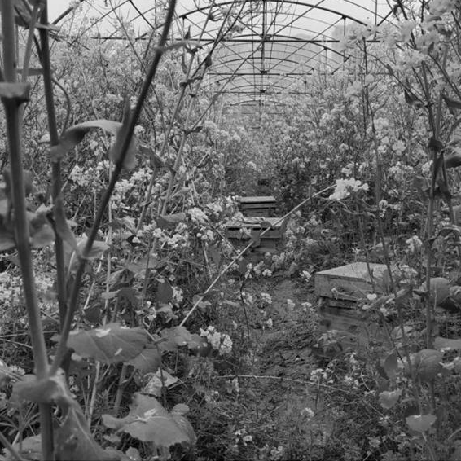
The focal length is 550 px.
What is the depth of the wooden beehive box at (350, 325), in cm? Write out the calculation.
Opposite edges: (321, 325), (387, 327)
True span: about 35.6 cm
Span in the image = sqrt((387 - 321)^2 + (327 - 325)^2) = 66 px
Distance from the camera = focal length * true span / span in the image = 550 * 35.6 / 66 = 296.7 cm
